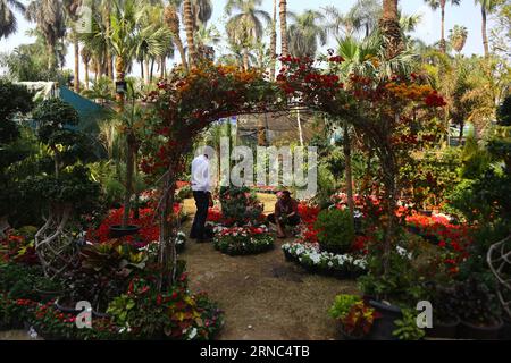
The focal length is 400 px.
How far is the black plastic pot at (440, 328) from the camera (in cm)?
389.1
